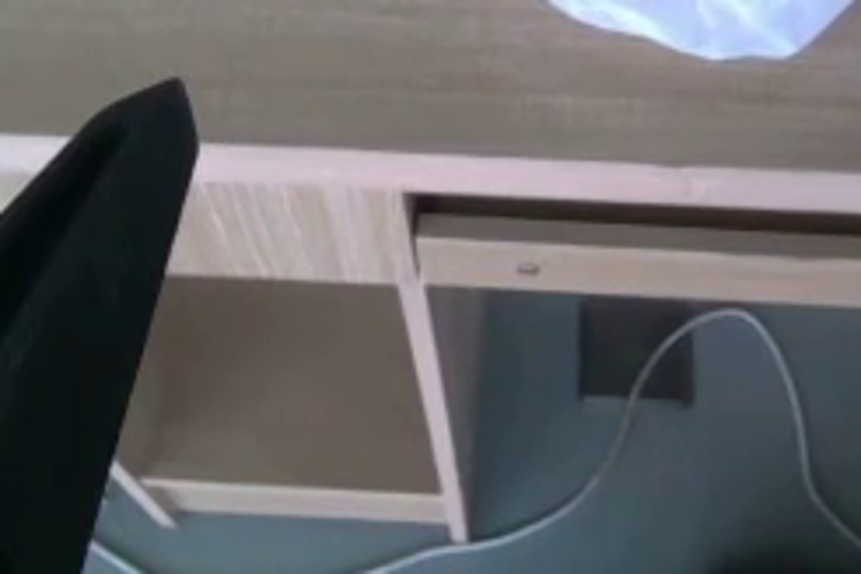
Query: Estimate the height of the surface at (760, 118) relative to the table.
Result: It's 0.0 centimeters up.
